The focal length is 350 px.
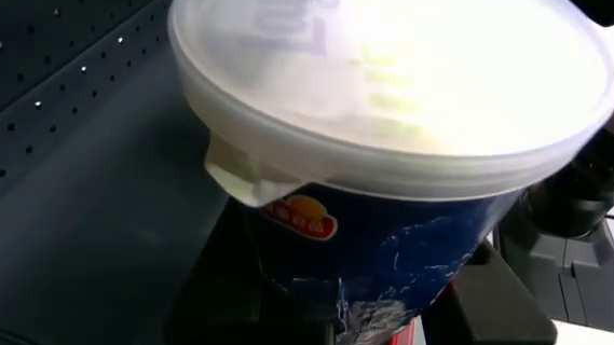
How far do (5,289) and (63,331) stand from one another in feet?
0.151

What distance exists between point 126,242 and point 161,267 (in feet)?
0.102

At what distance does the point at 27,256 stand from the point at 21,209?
0.039 metres

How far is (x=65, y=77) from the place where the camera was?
29.0 centimetres

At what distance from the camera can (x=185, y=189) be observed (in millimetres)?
272

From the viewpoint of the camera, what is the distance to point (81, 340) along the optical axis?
0.204 meters

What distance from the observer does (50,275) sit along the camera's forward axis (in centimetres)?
22.1

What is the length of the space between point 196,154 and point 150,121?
0.057m

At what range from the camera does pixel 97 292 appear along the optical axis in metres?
0.220

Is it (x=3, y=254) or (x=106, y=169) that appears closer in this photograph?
(x=3, y=254)

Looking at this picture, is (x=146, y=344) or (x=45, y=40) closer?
(x=146, y=344)

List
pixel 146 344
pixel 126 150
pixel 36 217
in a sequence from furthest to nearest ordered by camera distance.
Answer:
pixel 126 150, pixel 36 217, pixel 146 344

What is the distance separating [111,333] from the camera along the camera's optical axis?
0.208m

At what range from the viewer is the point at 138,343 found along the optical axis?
20.8 centimetres

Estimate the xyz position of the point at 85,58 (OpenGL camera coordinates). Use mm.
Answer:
(-190, 98, -304)

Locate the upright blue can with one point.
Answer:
(397, 69)

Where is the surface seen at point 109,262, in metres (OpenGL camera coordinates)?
(-0.129, -0.059, -0.231)

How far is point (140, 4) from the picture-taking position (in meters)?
0.355
